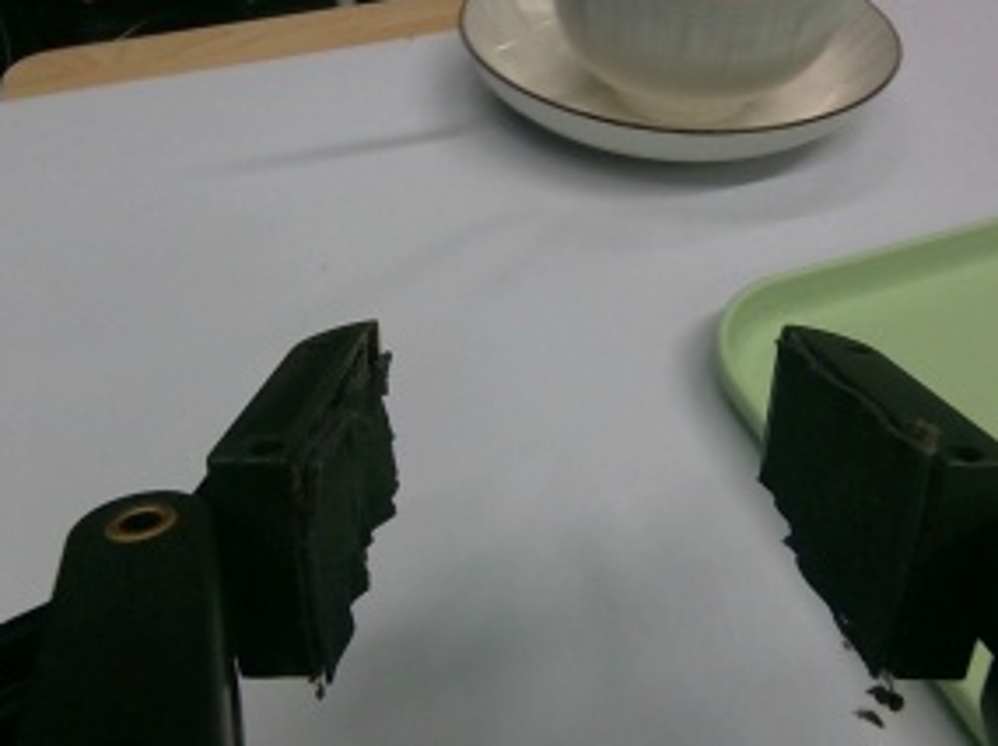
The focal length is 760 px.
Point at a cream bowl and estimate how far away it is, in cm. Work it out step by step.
Pixel: (702, 15)
Edge pixels: (565, 31), (835, 31)
Size in pixels = 835 − 565 = 270 px
Real size ≈ 9.5 cm
Depth = focal length × real size ÷ size in pixels = 760 × 9.5 ÷ 270 = 26.7 cm
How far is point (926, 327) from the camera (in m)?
0.234
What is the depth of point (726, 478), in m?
0.201
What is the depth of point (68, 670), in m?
0.053
